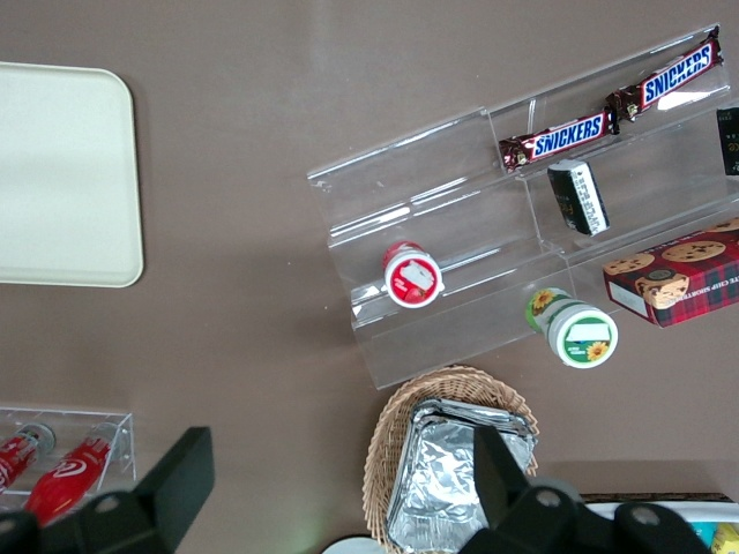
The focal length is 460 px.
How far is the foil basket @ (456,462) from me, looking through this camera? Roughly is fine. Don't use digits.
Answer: Five hundred fifty-eight millimetres.
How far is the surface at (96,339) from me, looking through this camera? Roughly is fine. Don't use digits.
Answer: Five hundred ninety-seven millimetres.
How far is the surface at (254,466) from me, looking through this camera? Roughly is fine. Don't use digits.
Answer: Six hundred forty-six millimetres.
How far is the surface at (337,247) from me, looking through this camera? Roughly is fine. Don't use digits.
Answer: Five hundred sixty-eight millimetres.
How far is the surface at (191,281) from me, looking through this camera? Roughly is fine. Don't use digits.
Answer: Five hundred seventy-nine millimetres.
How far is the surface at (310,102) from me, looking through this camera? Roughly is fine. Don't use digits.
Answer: Five hundred twenty-nine millimetres.
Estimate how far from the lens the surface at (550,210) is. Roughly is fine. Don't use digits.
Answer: Five hundred sixty-six millimetres.
